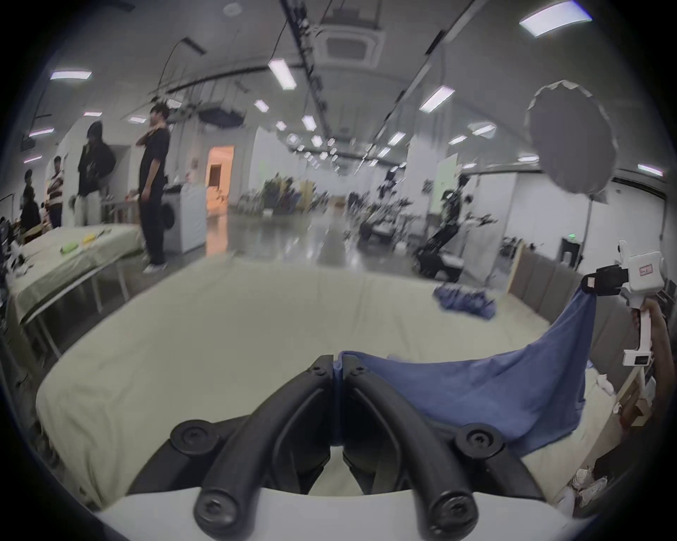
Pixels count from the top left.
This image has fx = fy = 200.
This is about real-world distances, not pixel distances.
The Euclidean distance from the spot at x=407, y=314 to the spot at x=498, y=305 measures 66 cm.
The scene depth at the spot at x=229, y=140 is 544 cm.
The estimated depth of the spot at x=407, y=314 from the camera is 69 cm.
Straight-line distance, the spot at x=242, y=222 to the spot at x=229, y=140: 392 cm.
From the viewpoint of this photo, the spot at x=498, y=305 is 87 cm away.
